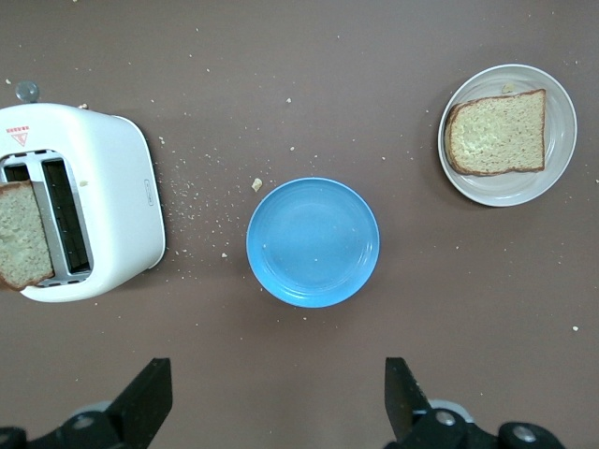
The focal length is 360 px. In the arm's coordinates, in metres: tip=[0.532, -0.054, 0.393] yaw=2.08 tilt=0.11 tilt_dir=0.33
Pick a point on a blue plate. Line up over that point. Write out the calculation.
Blue plate: pixel (314, 242)
Spot straight below the gripper: (300, 220)
Offset right in the image: about 0.019 m
Offset up in the image: about -0.036 m
Image right, in the arm's axes = (cos(yaw), sin(yaw)) = (cos(2.08), sin(2.08)) = (-0.487, 0.873)
Image up, in the arm's axes = (-sin(yaw), cos(yaw)) = (-0.873, -0.487)
Move = offset right * image right + offset up * image up = 0.019 * (-0.487, 0.873) + (-0.036) * (-0.873, -0.487) = (0.022, 0.034) m
Target = tip + move = (0.532, -0.054) + (0.022, 0.034) = (0.554, -0.020) m
Length of the move = sqrt(0.022^2 + 0.034^2) = 0.040 m
Lined up already (within 0.02 m)? 0.040 >= 0.02, so no
